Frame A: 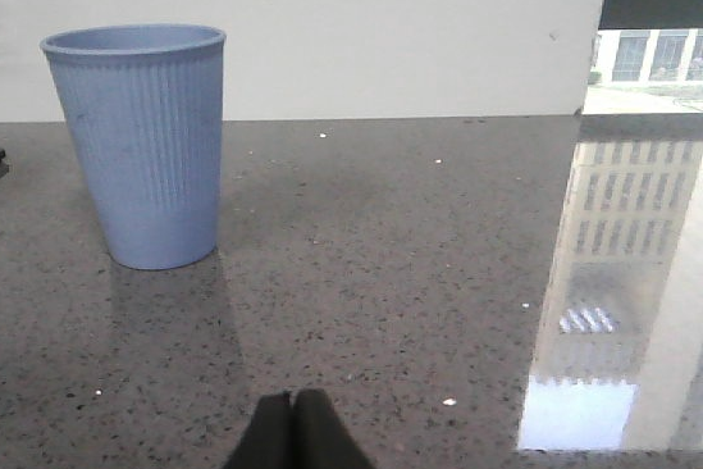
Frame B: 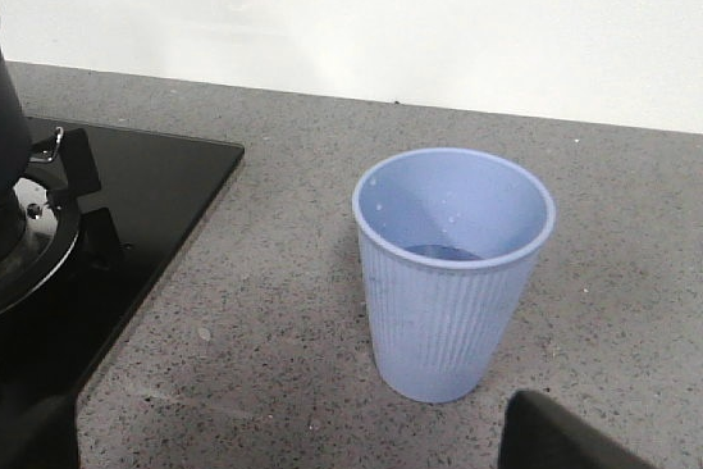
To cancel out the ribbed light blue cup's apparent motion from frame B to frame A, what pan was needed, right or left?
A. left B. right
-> A. left
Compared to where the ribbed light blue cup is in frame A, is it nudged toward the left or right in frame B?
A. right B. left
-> A. right
